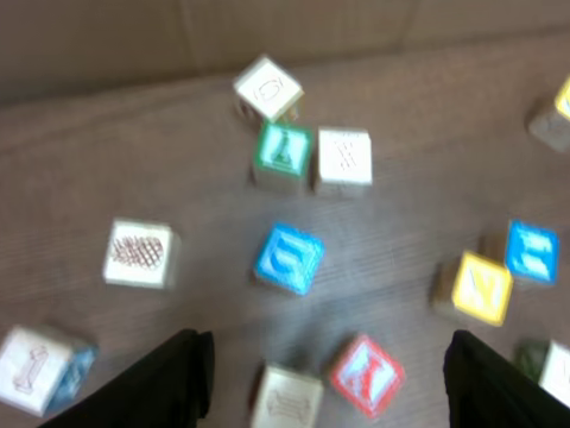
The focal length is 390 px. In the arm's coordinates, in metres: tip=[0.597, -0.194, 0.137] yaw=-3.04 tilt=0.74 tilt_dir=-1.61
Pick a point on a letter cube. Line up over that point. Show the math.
Letter cube: pixel (474, 287)
Spot straight below the gripper: (284, 334)
Error right in the image: about 0.103 m
Error up in the image: about 0.027 m
Image right, in the arm's axes = (cos(yaw), sin(yaw)) = (cos(-3.04), sin(-3.04)) = (-0.995, -0.101)
Image up, in the arm's axes = (-sin(yaw), cos(yaw)) = (0.101, -0.995)
Move = error right * image right + error up * image up = 0.103 * (-0.995, -0.101) + 0.027 * (0.101, -0.995) = (-0.100, -0.037) m
Goal = tip + move = (0.597, -0.194) + (-0.100, -0.037) = (0.497, -0.231) m
Distance to move = sqrt((-0.100)^2 + (-0.037)^2) = 0.107 m
Already lined up (within 0.02 m)? 0.107 >= 0.02, so no
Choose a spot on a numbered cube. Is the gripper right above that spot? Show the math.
Numbered cube: pixel (567, 123)
Spot straight below the gripper: (284, 334)
Error right in the image: about 0.180 m
Error up in the image: about 0.134 m
Image right, in the arm's axes = (cos(yaw), sin(yaw)) = (cos(-3.04), sin(-3.04)) = (-0.995, -0.101)
Image up, in the arm's axes = (-sin(yaw), cos(yaw)) = (0.101, -0.995)
Move = error right * image right + error up * image up = 0.180 * (-0.995, -0.101) + 0.134 * (0.101, -0.995) = (-0.166, -0.152) m
Goal = tip + move = (0.597, -0.194) + (-0.166, -0.152) = (0.431, -0.346) m
Distance to move = sqrt((-0.166)^2 + (-0.152)^2) = 0.225 m
Lined up (within 0.02 m)? 0.225 >= 0.02, so no
